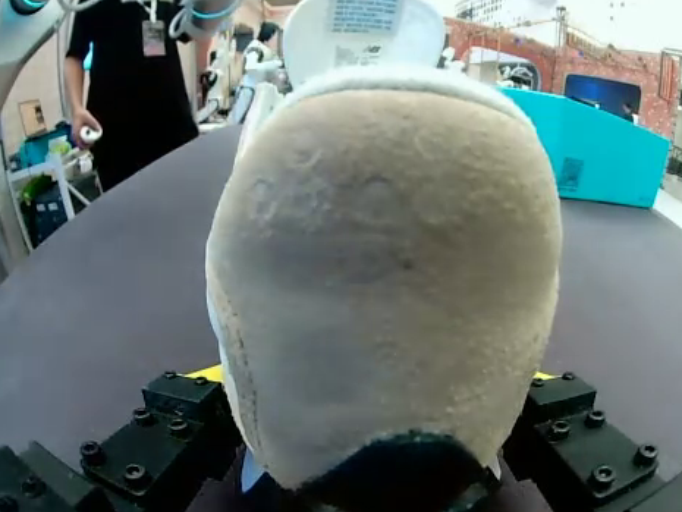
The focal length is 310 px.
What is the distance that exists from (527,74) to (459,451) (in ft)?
21.366

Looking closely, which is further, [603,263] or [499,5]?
[499,5]

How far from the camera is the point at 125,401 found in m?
0.113

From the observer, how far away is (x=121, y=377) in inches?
4.87

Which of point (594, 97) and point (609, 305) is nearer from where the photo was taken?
point (609, 305)

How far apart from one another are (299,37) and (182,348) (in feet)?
0.541

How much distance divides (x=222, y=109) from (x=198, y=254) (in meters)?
4.572

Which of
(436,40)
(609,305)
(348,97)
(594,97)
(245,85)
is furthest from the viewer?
(594,97)

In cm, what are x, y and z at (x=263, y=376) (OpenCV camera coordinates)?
(-1.5, 2.2, 5.3)

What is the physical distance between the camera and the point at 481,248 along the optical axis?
45mm

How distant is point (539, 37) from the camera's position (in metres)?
3.909

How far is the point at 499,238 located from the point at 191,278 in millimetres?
205

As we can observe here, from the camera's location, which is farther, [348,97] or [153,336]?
[153,336]

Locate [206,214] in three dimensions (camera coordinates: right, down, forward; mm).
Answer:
(-137, -40, 290)

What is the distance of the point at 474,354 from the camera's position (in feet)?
0.155

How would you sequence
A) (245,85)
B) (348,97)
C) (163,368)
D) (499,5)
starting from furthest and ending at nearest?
(499,5)
(245,85)
(163,368)
(348,97)

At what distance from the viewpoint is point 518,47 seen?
14.156 feet

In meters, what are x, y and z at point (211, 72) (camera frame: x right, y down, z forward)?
(-1.865, -2.510, 3.485)

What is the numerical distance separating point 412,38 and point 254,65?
2.909m

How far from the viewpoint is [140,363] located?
0.134 meters

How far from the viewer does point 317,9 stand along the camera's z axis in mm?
104

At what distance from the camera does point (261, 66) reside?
2.322 metres

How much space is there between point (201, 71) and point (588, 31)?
6669 millimetres
